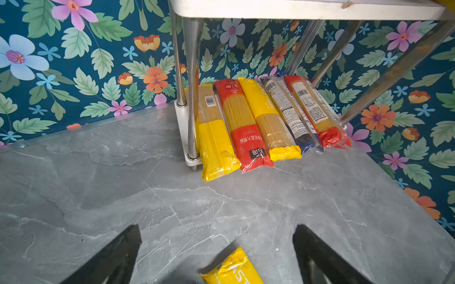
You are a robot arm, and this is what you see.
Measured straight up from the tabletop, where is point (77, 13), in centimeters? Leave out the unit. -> 23.8
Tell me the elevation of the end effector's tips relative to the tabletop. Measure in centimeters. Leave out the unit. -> 29.2
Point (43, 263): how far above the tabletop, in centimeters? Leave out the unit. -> 0.0
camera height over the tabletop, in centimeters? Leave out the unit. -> 39.8
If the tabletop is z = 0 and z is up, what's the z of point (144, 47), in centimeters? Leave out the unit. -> 16.5
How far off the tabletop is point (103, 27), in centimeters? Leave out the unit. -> 21.3
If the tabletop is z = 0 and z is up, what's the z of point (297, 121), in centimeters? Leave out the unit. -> 10.4
